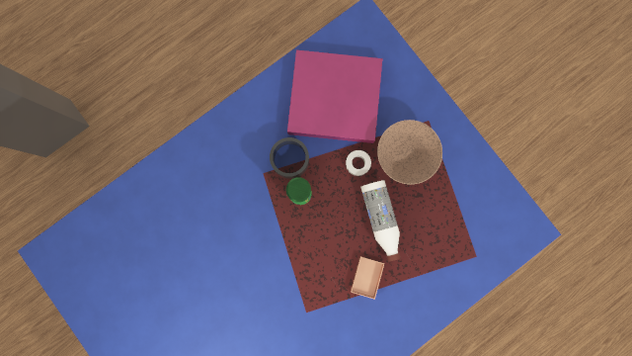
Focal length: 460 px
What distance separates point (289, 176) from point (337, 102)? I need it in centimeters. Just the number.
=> 21.0
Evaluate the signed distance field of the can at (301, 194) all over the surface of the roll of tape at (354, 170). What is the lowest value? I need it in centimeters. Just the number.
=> 10.0
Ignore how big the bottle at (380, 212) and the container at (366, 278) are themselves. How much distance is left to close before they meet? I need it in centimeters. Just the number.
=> 1.0
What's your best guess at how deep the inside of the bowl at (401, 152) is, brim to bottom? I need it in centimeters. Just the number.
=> 6.5
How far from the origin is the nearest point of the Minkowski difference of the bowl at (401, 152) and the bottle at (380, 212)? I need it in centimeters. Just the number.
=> 2.1
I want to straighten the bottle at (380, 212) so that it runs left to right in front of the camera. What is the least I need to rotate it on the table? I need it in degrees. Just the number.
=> 75
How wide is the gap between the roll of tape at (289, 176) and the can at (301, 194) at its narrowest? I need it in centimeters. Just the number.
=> 1.4
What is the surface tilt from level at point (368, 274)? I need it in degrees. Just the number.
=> 0
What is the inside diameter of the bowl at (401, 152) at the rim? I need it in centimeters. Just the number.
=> 14.4
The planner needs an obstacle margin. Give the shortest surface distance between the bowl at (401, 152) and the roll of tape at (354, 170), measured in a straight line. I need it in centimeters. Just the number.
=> 3.4
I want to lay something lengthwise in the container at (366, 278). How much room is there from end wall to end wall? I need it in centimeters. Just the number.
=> 8.0
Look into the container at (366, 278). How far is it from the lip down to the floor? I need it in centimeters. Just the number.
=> 1.9
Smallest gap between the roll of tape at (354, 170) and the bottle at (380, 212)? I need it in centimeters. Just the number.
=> 2.8
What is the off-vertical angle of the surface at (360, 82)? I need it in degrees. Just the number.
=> 90
